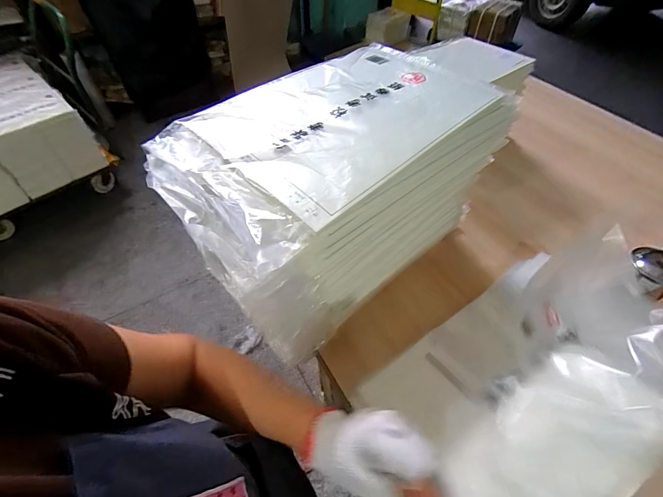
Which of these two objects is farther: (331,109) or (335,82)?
(335,82)

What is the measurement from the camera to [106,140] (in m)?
2.075

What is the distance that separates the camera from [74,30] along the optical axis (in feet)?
6.862

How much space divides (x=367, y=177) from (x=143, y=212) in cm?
202.7

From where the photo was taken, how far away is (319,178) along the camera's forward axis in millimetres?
385

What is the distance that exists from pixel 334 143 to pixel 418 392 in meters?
0.401

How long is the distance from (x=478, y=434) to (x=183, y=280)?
1.660 m

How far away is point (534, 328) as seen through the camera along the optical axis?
1.644ft

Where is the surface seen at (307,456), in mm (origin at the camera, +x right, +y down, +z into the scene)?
(-24, 204, 330)

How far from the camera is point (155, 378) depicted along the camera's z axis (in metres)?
0.344

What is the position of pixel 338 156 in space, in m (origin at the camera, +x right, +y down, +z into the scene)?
(0.009, -0.110, 0.402)

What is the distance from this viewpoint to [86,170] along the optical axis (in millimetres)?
1775

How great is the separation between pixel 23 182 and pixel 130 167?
706 millimetres

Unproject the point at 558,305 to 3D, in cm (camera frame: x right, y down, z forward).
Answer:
(28.5, 7.2, 42.3)

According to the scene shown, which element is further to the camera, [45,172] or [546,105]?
[45,172]

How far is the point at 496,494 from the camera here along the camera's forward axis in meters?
0.295

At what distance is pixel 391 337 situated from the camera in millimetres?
651

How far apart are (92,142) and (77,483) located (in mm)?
1974

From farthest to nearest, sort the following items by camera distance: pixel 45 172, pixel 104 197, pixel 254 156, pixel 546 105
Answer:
pixel 104 197 > pixel 45 172 > pixel 546 105 > pixel 254 156

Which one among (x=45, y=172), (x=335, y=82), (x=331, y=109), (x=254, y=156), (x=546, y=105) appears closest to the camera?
(x=254, y=156)

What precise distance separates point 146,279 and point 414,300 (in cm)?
152.8

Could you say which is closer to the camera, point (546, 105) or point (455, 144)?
point (455, 144)

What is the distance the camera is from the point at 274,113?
47.1 cm
